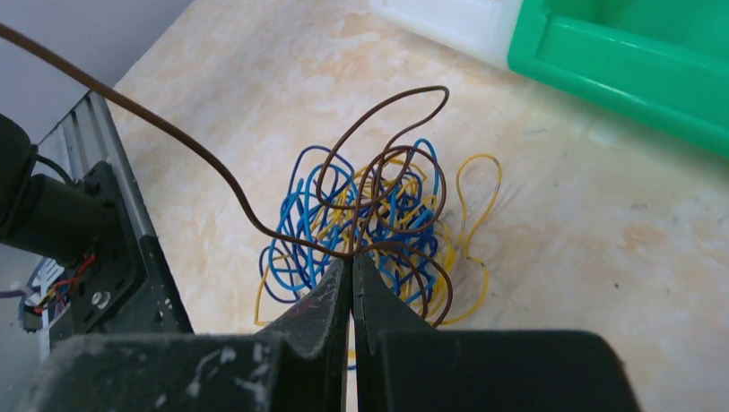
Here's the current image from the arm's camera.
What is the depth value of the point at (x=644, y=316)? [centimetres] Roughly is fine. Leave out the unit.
15

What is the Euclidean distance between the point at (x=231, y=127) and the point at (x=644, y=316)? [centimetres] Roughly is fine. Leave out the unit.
32

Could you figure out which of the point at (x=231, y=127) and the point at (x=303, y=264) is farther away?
point at (x=231, y=127)

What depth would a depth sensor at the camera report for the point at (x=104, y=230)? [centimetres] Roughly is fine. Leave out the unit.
34

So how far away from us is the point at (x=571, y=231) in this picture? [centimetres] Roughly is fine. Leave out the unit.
17

